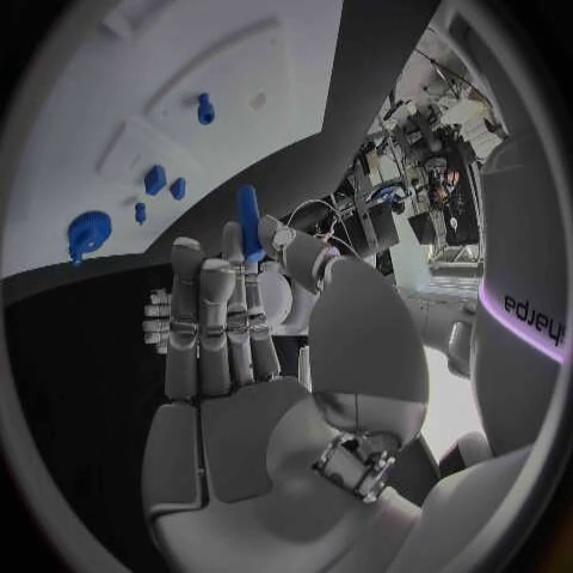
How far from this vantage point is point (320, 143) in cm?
23.6

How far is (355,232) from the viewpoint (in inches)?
43.61

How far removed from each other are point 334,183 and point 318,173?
0.15 metres

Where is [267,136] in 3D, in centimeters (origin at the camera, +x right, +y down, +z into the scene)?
(-2.0, -15.3, 17.3)

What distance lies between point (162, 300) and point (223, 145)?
0.719 ft

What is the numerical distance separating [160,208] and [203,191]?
7.0cm

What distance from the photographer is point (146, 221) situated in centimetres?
18.6

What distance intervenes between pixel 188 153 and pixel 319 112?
164 mm

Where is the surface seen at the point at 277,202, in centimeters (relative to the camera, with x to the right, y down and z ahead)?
(-1.6, -19.1, 44.2)

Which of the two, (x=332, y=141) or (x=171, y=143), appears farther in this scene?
(x=332, y=141)

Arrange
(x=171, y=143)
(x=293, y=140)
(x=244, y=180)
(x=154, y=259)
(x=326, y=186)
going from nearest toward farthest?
(x=171, y=143)
(x=293, y=140)
(x=244, y=180)
(x=154, y=259)
(x=326, y=186)

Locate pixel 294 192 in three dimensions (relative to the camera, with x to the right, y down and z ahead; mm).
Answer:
(31, -208, 427)

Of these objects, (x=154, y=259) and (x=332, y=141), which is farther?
(x=154, y=259)

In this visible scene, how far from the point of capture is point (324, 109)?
155 millimetres

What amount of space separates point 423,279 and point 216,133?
4025 millimetres

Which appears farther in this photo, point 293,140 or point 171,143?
point 293,140

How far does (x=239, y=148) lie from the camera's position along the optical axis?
170mm

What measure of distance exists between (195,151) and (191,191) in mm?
78

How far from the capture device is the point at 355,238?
1.11 m

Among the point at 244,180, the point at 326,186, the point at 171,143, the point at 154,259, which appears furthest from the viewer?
the point at 326,186

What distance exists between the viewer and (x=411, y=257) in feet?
8.85

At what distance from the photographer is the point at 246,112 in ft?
0.40

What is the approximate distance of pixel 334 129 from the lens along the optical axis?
208mm
